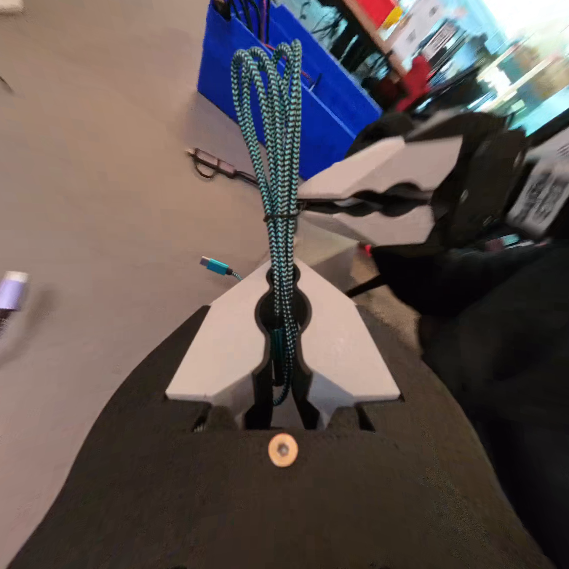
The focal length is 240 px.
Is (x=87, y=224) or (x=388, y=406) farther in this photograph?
(x=87, y=224)

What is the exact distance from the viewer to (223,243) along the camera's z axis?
0.27m

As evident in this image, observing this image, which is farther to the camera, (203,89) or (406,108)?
(406,108)

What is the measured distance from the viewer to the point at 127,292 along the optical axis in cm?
19.3

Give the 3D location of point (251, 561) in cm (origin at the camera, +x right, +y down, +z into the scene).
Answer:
(-0.5, 4.3, 3.7)

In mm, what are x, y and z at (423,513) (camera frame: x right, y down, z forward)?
(24, 39, 41)

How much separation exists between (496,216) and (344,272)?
0.21 meters

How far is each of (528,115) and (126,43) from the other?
6503 millimetres

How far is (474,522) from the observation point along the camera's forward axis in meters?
0.04

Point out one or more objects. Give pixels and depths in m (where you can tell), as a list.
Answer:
- blurred lilac USB plug (14, 289): 0.141 m
- blue bin (326, 132): 0.333 m
- thin black tie (278, 217)
- pale tabletop (92, 184): 0.211 m
- coiled teal-and-black braided cable (274, 129)

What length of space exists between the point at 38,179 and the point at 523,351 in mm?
444

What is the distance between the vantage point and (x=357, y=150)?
175 millimetres

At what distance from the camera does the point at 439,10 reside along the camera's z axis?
1175mm

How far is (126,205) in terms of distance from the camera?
22.1 cm

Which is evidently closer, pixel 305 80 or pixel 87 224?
pixel 87 224

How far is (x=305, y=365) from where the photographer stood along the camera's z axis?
0.233 ft

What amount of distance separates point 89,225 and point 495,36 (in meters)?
6.86

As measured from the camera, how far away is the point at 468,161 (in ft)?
0.47
